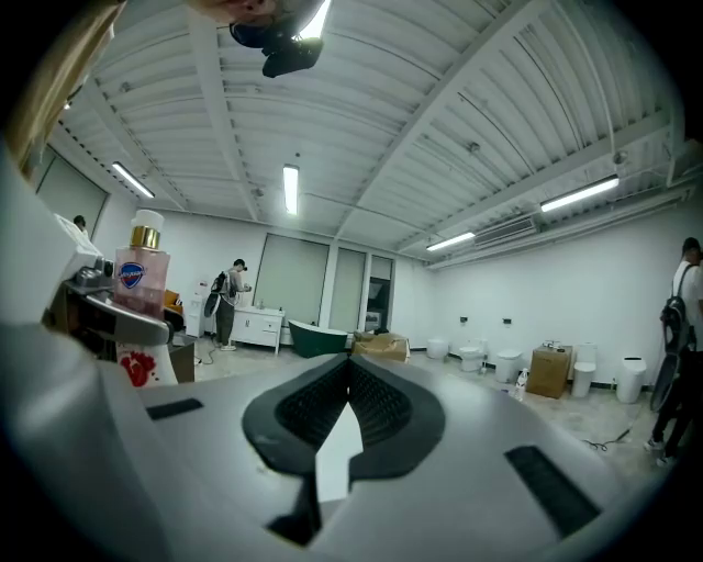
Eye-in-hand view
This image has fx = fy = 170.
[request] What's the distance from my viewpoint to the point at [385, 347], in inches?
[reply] 104.6in.
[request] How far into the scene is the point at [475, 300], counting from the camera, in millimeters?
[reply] 3455mm.
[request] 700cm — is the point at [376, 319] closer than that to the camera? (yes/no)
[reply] Yes.
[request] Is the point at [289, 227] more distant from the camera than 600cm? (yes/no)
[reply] No.
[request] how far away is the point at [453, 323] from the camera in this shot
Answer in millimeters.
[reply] 3931mm.
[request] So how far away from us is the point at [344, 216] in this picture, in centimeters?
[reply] 325.0cm.
